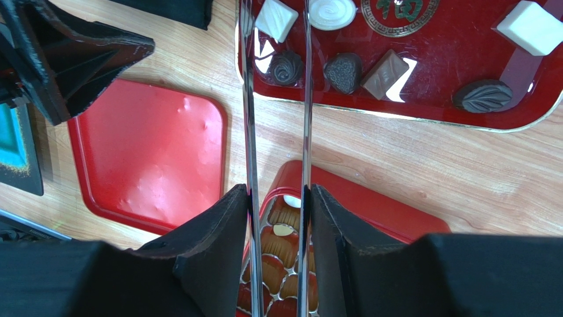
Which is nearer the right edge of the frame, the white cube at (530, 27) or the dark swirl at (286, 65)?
The white cube.

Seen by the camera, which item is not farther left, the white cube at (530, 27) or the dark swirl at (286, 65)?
The white cube.

